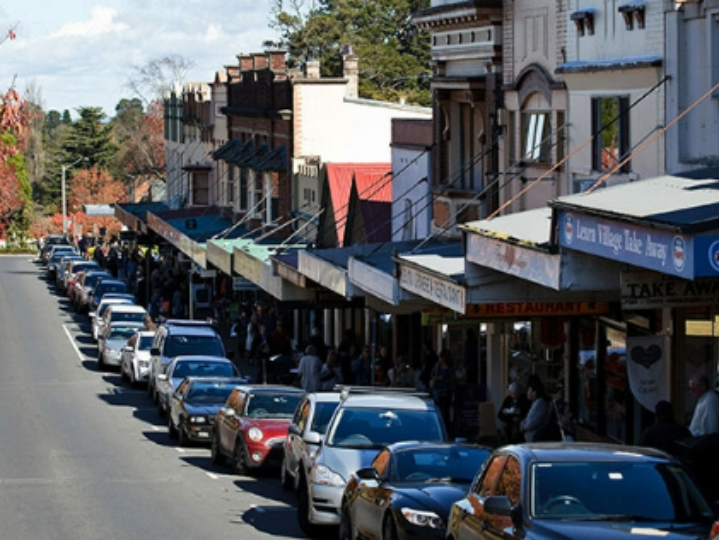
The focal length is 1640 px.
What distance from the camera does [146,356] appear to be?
42.0 meters

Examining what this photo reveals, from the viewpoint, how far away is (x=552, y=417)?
22831 millimetres

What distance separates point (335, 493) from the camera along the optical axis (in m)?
19.3

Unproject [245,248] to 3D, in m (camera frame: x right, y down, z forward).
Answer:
(-3.23, -0.60, 46.08)

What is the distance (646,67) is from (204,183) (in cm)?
4824

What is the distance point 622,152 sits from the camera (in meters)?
27.0

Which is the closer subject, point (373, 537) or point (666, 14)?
point (373, 537)

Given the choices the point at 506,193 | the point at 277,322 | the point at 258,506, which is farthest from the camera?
the point at 277,322

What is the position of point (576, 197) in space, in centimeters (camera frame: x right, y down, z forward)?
(267, -89, 2019)

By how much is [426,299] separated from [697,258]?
11.5 meters

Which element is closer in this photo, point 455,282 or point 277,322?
point 455,282

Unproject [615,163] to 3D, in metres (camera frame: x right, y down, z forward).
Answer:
(4.16, -1.73, 26.65)

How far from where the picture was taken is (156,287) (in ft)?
206

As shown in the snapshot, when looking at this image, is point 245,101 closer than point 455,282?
No

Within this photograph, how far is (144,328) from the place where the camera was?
48.1 metres

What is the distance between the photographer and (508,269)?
22.0 meters

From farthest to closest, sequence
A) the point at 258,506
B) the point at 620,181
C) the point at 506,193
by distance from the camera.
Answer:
the point at 506,193, the point at 620,181, the point at 258,506

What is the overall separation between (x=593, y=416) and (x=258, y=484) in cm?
644

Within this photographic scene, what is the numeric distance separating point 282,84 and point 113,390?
54.4 feet

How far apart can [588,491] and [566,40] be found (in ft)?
59.9

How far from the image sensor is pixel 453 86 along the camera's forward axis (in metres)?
35.4

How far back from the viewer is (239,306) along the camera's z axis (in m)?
54.1

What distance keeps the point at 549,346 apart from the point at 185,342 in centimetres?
1164
